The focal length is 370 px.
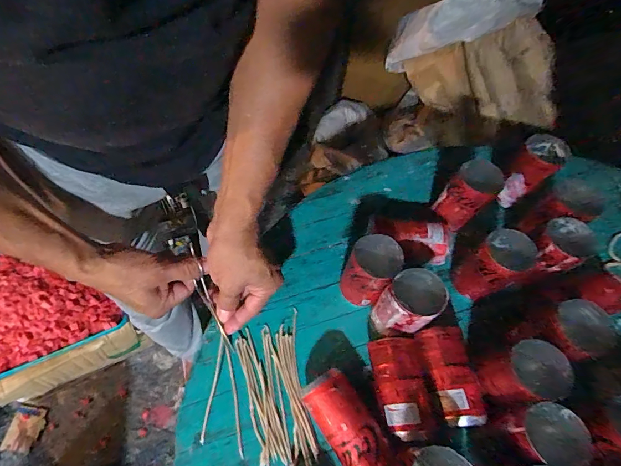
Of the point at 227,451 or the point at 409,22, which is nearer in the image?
the point at 227,451

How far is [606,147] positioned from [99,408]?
1.404m

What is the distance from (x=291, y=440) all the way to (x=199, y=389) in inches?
4.45

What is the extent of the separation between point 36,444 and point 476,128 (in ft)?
5.086

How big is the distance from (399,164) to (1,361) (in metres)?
0.973

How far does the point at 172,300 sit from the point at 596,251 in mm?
562

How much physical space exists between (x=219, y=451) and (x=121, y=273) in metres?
0.214

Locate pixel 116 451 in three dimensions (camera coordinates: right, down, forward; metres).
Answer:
(-0.537, 0.604, 0.966)

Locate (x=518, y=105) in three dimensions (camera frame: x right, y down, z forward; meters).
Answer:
(0.564, -0.351, 1.121)

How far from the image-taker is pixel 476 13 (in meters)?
1.073

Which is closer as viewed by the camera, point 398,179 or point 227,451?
point 227,451

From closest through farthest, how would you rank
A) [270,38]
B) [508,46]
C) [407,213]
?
[270,38] < [407,213] < [508,46]

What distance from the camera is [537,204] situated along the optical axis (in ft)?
1.734

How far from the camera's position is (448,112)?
49.75 inches

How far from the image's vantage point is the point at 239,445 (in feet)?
1.251

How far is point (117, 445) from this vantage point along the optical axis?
3.198ft

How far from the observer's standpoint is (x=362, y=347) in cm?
45.2

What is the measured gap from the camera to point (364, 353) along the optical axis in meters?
0.448

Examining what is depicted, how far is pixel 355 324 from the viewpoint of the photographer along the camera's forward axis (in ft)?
1.521

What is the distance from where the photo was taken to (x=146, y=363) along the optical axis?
109.5 cm

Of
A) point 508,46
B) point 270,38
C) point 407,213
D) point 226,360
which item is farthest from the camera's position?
point 508,46

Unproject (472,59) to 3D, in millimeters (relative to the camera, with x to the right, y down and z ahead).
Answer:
(446, -489, 1129)

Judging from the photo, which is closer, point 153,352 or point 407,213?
point 407,213
